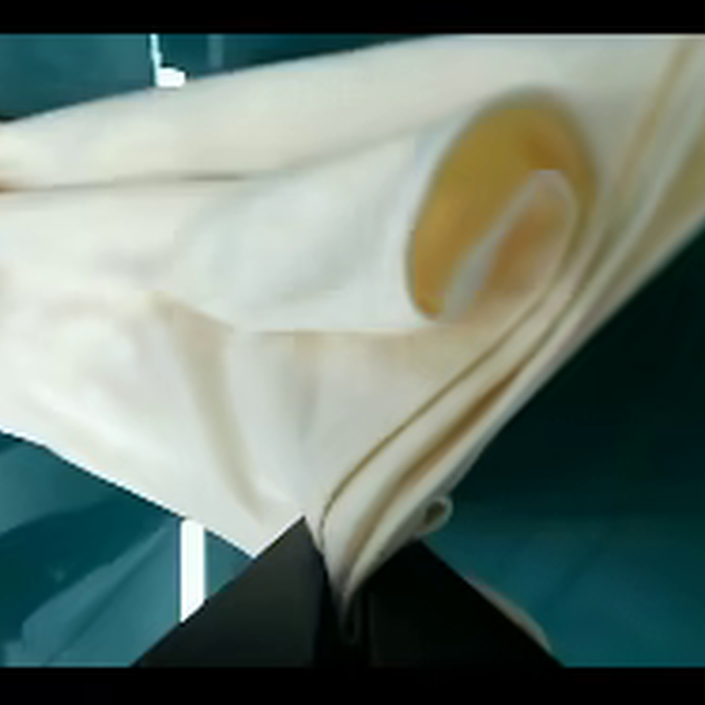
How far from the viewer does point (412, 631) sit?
4.35 inches

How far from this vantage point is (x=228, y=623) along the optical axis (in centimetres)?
11.2

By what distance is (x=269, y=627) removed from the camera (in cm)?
11.1

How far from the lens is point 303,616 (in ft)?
0.382
